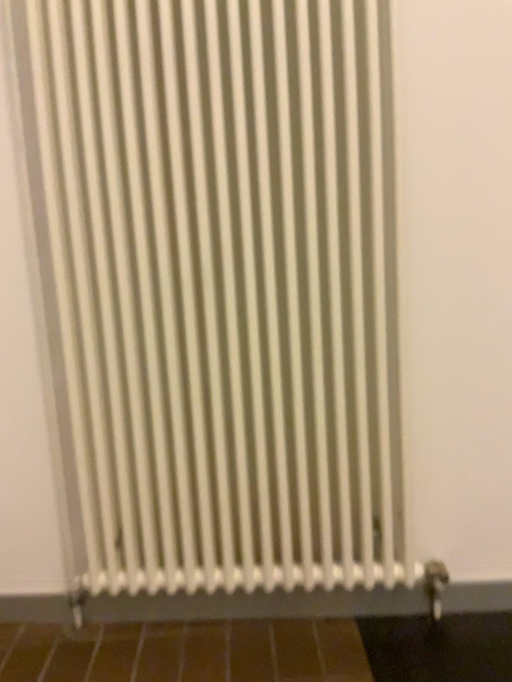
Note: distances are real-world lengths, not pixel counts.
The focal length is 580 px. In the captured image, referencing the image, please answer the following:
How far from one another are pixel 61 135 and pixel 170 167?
0.25 m

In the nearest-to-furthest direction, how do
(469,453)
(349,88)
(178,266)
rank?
(349,88)
(178,266)
(469,453)

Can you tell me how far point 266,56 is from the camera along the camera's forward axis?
117 cm

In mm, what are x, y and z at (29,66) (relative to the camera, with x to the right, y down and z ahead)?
(-495, -586, 1272)

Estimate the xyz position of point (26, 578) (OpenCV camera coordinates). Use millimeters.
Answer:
(-594, 637, 1509)

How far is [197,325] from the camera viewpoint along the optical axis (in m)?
1.33

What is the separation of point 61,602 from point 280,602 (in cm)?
56

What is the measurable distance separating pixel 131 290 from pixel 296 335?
40 cm

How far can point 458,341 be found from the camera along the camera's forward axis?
134 centimetres

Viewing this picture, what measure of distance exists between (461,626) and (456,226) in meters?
0.92

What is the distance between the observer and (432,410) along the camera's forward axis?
1368 mm

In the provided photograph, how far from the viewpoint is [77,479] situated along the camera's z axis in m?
1.42

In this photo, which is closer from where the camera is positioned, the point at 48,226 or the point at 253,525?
the point at 48,226

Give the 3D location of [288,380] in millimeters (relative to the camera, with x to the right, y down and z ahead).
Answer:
(74, 106, 1293)

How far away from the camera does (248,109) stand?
1.19 m

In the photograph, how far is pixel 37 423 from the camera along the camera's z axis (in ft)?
4.71

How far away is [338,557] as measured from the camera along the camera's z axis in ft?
4.43

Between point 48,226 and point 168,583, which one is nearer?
point 48,226

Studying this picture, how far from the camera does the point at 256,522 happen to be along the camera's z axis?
1434mm

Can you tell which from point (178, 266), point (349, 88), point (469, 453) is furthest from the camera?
point (469, 453)

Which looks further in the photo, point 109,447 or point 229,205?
point 109,447

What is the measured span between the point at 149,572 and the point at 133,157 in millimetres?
984

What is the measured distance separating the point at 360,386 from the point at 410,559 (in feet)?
1.55
